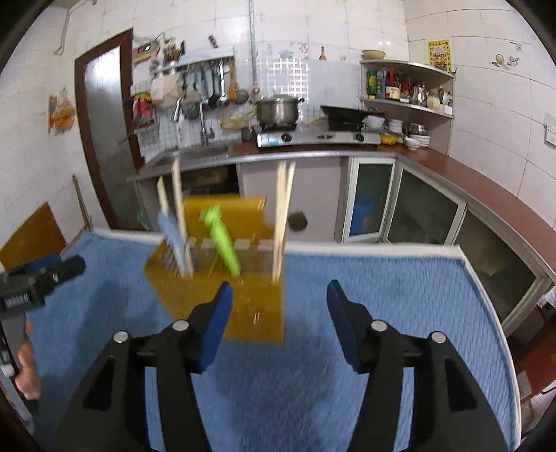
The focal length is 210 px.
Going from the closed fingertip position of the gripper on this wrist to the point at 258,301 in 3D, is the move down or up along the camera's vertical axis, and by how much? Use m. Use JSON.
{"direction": "down", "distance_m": 0.036}

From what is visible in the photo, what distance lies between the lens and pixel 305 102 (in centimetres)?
137.0

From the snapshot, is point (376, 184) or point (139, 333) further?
point (376, 184)

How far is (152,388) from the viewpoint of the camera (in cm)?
18.3

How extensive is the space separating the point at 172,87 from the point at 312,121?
1003mm

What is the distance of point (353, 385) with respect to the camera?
0.642ft

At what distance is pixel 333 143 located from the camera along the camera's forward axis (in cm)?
105.9

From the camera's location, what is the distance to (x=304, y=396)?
191mm

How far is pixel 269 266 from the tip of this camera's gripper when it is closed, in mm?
137

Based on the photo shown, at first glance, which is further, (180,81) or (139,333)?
(180,81)

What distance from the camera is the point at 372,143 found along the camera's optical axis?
109.2cm

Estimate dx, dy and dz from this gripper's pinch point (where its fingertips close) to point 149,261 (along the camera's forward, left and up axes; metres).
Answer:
(0.077, 0.145, -0.001)

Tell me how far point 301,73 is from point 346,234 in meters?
1.190

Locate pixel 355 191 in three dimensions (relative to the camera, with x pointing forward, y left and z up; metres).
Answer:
(1.182, -0.448, 0.213)

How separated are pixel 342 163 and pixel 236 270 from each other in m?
1.059

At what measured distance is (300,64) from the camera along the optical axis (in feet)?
3.949

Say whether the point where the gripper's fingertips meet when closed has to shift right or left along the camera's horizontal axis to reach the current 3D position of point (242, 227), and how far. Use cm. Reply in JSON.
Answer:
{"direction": "left", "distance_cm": 4.3}

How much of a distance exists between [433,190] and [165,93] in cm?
165.6

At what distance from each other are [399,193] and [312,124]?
0.716m

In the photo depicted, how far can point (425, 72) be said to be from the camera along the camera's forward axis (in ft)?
3.128

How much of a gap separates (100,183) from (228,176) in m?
1.375

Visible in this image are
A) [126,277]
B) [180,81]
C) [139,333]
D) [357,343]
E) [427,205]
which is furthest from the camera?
[180,81]

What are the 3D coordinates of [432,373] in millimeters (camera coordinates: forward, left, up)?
(45, -51, -48)

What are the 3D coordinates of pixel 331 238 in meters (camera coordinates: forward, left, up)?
(1.445, -0.362, -0.069)

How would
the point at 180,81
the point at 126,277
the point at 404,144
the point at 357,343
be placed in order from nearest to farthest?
the point at 357,343 < the point at 126,277 < the point at 180,81 < the point at 404,144

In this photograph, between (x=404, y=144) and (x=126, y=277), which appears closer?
(x=126, y=277)

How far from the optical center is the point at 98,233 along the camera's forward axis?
470mm
